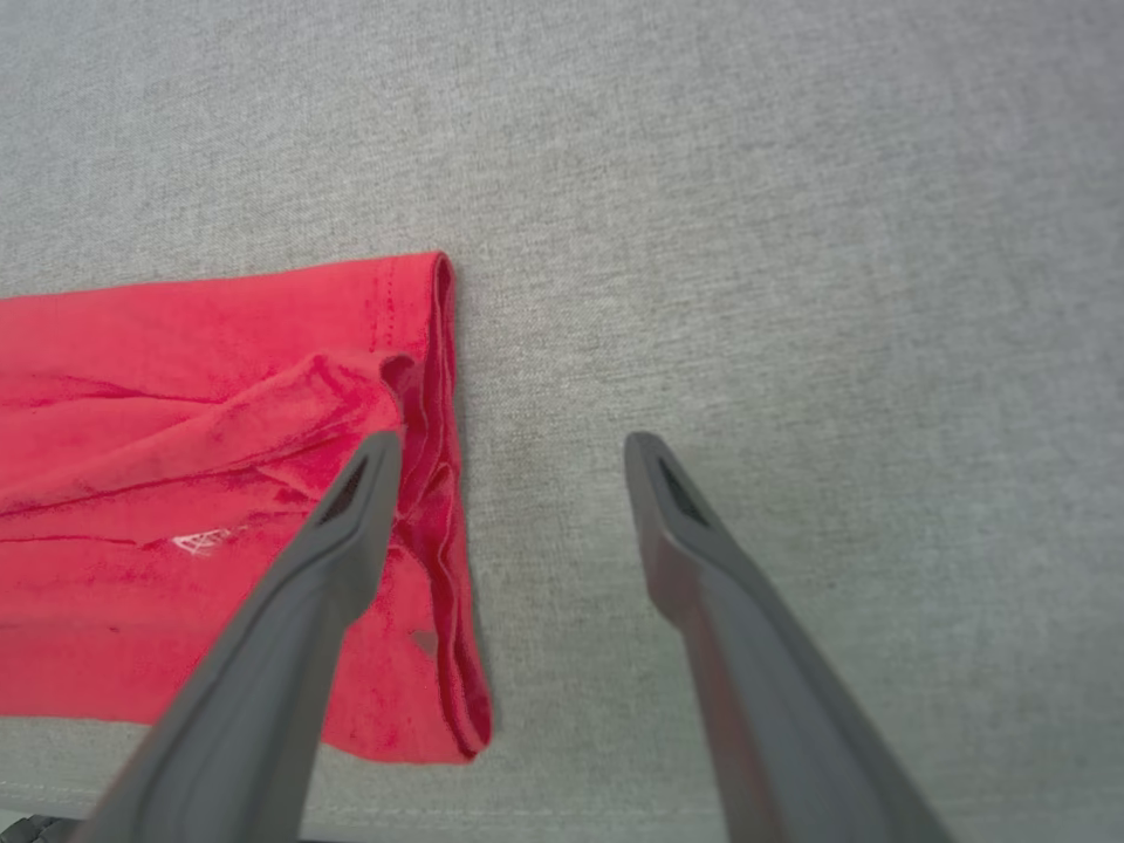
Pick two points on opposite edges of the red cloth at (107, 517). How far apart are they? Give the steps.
Real size ~ 13.4 cm
Edge pixels: (87, 292), (125, 719)
Apparent size = sqrt((125 - 87)**2 + (719 - 292)**2) = 429 px
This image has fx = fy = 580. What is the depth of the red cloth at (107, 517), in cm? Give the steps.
Distance = focal length * real size / apparent size = 580 * 13.4 / 429 = 18.1 cm
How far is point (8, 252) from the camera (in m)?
0.214
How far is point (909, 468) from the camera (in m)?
0.132
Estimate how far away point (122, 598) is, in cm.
16.7
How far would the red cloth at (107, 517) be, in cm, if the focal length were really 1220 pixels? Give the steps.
Distance = focal length * real size / apparent size = 1220 * 13.4 / 429 = 38.1 cm
